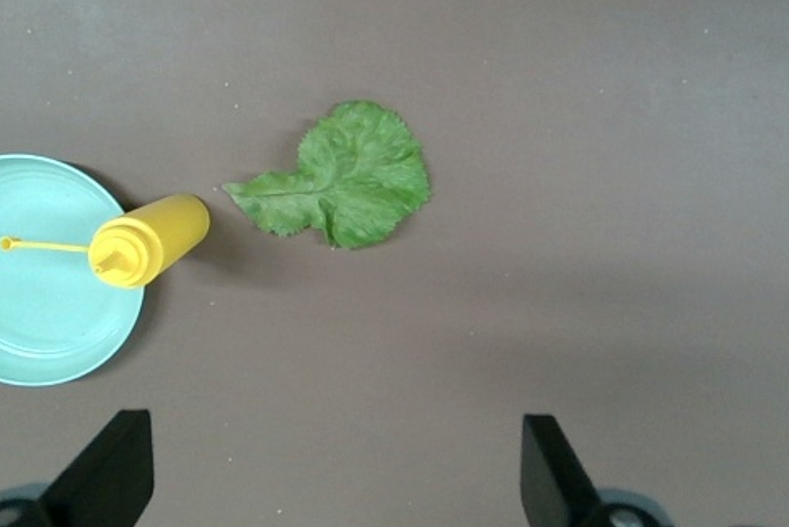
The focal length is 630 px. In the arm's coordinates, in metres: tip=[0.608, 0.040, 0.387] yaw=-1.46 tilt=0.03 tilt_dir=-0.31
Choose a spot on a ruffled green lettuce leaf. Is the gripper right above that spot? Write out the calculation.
Ruffled green lettuce leaf: pixel (339, 177)
Going straight down, the gripper lands at: (360, 228)
Offset right in the image ≈ -0.017 m
Offset up in the image ≈ 0.044 m
Image right, in the arm's axes = (cos(yaw), sin(yaw)) = (cos(-1.46), sin(-1.46)) = (0.111, -0.994)
Image up, in the arm's axes = (-sin(yaw), cos(yaw)) = (0.994, 0.111)
Move = offset right × image right + offset up × image up = -0.017 × (0.111, -0.994) + 0.044 × (0.994, 0.111) = (0.042, 0.022) m
New position = tip + move = (0.608, 0.040) + (0.042, 0.022) = (0.650, 0.062) m
Length of the move = √(0.042² + 0.022²) = 0.047 m
Lined up (within 0.02 m)? 0.047 ≥ 0.02, so no
